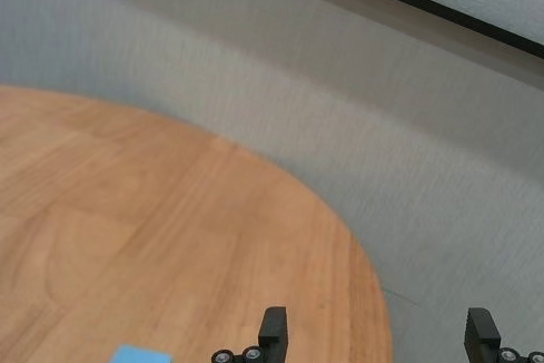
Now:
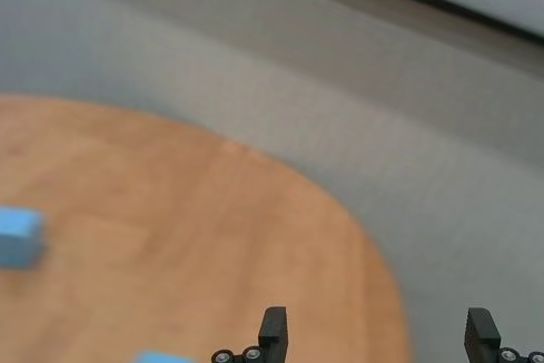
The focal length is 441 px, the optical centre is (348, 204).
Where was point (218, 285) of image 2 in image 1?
[202, 282]
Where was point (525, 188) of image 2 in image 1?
[513, 193]
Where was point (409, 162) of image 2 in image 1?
[399, 164]
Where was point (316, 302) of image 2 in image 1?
[300, 301]
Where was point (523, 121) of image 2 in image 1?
[512, 127]
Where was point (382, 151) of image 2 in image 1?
[372, 153]
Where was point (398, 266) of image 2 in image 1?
[386, 268]
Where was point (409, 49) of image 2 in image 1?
[402, 52]
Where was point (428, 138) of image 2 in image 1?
[418, 141]
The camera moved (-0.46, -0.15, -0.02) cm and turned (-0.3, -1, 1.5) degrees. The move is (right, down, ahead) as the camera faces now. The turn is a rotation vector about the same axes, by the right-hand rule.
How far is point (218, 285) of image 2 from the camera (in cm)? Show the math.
Match in image 1: (202, 282)
Lens distortion: small
With the camera's turn undone = (202, 282) rotated by (0.3, 1, -1.5) degrees = (213, 283)
Shift in x = 213 − 218 = -5 px, too small to triangulate
Depth by eye ≈ 35.6 cm
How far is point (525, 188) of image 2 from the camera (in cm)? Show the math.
Match in image 1: (513, 193)
Lens distortion: small
With the camera's turn undone = (513, 193) rotated by (0.3, 1, -1.5) degrees = (521, 186)
Shift in x = 521 − 525 = -4 px, too small to triangulate
Depth by eye ≈ 52.1 cm
